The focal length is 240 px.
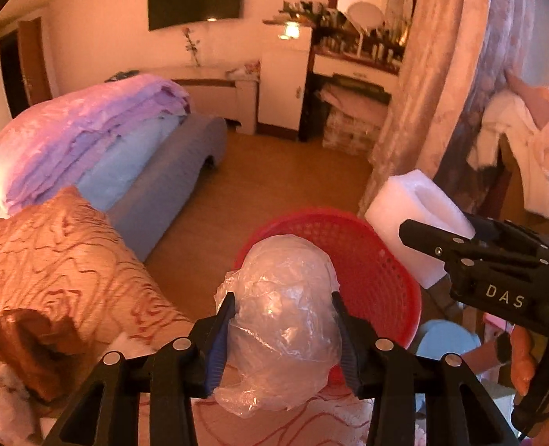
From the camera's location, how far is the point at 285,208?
3.602ft

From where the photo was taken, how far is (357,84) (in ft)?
4.20

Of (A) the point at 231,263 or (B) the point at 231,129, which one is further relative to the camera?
(B) the point at 231,129

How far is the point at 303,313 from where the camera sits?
0.09m

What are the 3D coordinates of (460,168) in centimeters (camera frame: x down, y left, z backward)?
(-20.0, -63.2, -63.3)

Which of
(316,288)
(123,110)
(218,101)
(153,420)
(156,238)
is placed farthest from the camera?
(218,101)

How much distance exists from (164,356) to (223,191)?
3.679ft

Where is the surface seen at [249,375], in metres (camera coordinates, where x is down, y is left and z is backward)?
(0.064, 0.011, -0.087)

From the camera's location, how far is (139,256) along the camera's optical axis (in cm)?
80.5

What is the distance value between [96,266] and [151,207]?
0.72m

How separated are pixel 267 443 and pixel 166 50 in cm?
250.3

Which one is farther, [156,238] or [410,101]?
[156,238]

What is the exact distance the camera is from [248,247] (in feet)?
0.84

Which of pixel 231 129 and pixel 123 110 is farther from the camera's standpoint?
pixel 231 129

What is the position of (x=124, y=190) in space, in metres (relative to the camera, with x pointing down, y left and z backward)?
(-0.126, 0.538, -0.742)

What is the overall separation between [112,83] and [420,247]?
127.9 centimetres

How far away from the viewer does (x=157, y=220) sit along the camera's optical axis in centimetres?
87.2

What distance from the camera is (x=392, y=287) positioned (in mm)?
268

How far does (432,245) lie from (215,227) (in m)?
0.94

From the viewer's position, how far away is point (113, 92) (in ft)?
2.14

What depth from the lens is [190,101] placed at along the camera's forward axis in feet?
3.52

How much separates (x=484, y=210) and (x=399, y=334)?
0.71 meters

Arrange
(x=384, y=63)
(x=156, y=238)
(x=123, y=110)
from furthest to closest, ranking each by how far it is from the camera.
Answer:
1. (x=384, y=63)
2. (x=156, y=238)
3. (x=123, y=110)
